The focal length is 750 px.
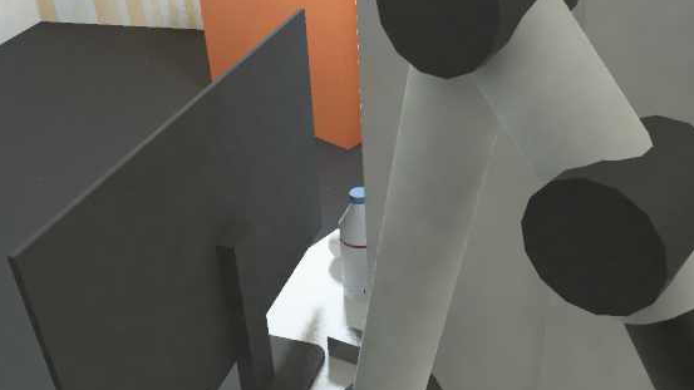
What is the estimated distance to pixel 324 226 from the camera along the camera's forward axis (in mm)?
2750

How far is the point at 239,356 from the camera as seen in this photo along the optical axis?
3.287 feet

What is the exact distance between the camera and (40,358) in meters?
2.233

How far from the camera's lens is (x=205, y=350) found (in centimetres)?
92.1

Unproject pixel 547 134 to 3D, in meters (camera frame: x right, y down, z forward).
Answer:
(0.139, -0.042, 0.520)

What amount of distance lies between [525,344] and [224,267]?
0.398 meters

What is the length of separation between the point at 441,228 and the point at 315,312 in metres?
0.597

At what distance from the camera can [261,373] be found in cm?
103.4

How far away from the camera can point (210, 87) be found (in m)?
0.853

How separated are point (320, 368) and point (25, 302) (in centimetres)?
56.4

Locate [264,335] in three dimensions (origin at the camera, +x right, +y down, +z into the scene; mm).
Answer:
(-113, 192, 1025)

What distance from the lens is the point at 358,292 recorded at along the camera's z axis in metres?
1.225

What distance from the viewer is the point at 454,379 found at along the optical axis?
1.031 meters

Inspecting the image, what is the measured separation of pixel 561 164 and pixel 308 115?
665mm

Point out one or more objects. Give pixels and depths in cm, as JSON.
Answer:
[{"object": "monitor", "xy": [185, 281], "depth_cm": 85.1}, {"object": "block", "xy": [344, 342], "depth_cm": 109.8}]
